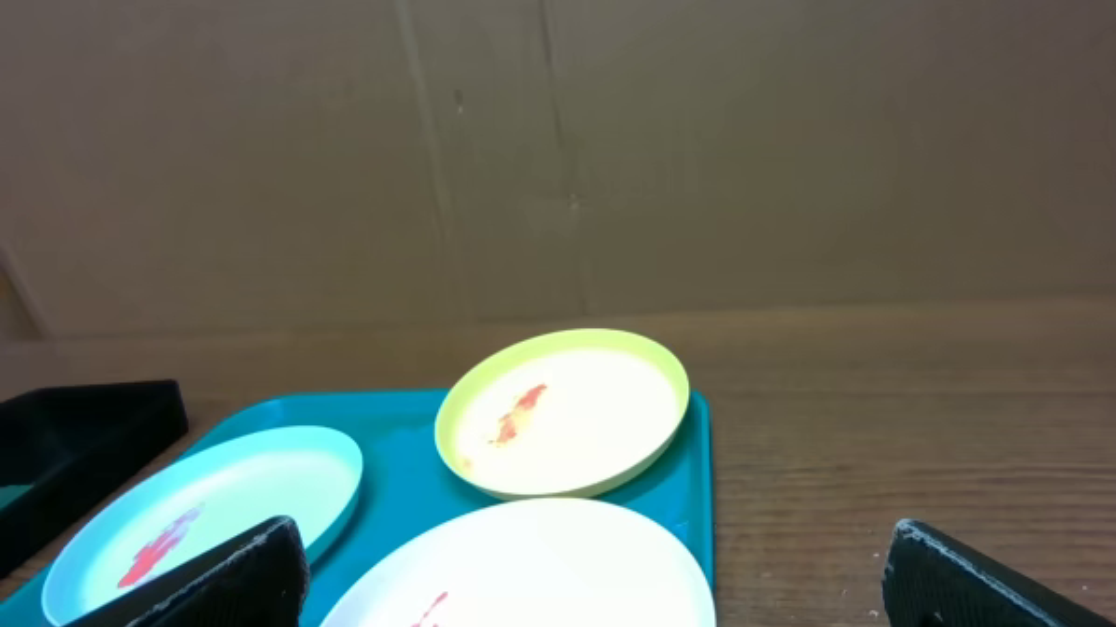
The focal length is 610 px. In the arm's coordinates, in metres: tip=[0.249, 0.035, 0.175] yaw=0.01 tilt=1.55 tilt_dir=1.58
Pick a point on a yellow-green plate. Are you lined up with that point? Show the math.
Yellow-green plate: at (557, 420)
Going straight down, the gripper lands: below the image
Offset right in the image ~ -0.052 m
Offset up in the image ~ 0.312 m
Image right, in the arm's axes = (cos(yaw), sin(yaw)) = (cos(0.01), sin(0.01)) = (1.000, 0.010)
Image up, in the arm's axes = (-sin(yaw), cos(yaw)) = (-0.010, 1.000)
Move = offset right * image right + offset up * image up = -0.052 * (1.000, 0.010) + 0.312 * (-0.010, 1.000) = (-0.055, 0.311) m
Goal = tip + move = (0.249, 0.035) + (-0.055, 0.311) = (0.194, 0.346) m
Length of the move = sqrt((-0.055)**2 + 0.311**2) = 0.316 m
Lined up (within 0.02 m)? 0.316 >= 0.02, so no
